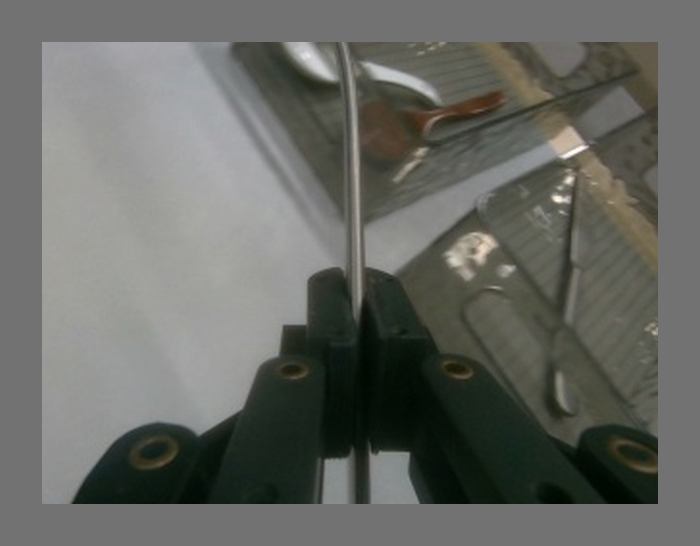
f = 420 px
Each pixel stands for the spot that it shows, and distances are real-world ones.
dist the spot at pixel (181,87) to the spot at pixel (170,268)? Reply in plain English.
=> The distance is about 118 millimeters.
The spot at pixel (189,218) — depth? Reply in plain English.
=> I'd estimate 208 millimeters.
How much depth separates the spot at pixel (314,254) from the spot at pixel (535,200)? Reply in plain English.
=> Looks like 102 millimeters.
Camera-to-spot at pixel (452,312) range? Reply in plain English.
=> Estimated at 218 millimeters.
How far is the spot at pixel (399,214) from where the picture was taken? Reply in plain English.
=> Approximately 271 millimeters.
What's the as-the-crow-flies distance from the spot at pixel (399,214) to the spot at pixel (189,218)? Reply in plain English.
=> Roughly 130 millimeters in a straight line.
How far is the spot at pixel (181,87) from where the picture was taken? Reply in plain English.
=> Looks like 240 millimeters.
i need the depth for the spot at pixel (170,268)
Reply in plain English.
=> It's roughly 193 millimeters from the lens.
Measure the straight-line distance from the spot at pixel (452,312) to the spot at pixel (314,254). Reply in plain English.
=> Roughly 79 millimeters.
